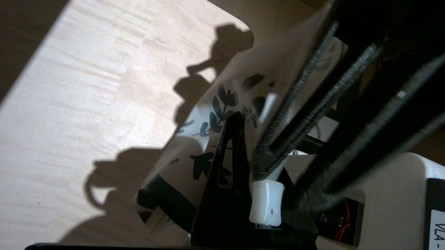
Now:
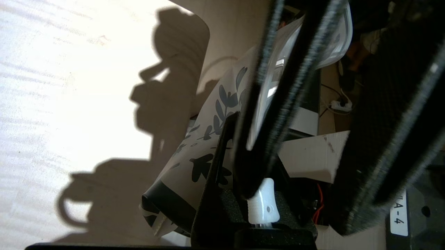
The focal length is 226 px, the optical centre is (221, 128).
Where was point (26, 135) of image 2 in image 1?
[86, 123]
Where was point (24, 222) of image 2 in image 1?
[78, 199]
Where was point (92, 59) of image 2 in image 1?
[147, 59]
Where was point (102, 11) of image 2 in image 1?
[159, 15]
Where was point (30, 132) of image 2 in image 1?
[89, 121]
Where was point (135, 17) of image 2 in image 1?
[187, 22]
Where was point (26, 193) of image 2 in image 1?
[81, 174]
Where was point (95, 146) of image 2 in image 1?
[141, 139]
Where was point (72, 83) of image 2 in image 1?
[128, 79]
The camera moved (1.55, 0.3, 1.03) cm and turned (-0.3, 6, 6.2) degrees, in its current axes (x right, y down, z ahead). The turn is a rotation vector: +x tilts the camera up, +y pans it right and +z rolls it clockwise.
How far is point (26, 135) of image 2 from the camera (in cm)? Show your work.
In image 1: (86, 123)
Lens distortion: small
Without the rotation = (86, 123) rotated by (0.3, -6, -6.2) degrees = (52, 138)
Parallax in x = 52 - 26 = 26 px
Pixels from centre = 52 - 221 = -169 px
Depth = (focal length * move right - pixels from centre * move ahead) / parallax = (226 * 1.55 - (-169) * 1.03) / 26 = (350.3 - (-174.07)) / 26 = 524.37 / 26 = 20.2 cm
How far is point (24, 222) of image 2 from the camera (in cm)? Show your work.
In image 1: (78, 199)
Lens distortion: small
Without the rotation = (78, 199) rotated by (0.3, -6, -6.2) degrees = (52, 220)
Parallax in x = 52 - 24 = 28 px
Pixels from centre = 52 - 221 = -169 px
Depth = (focal length * move right - pixels from centre * move ahead) / parallax = (226 * 1.55 - (-169) * 1.03) / 28 = (350.3 - (-174.07)) / 28 = 524.37 / 28 = 18.7 cm
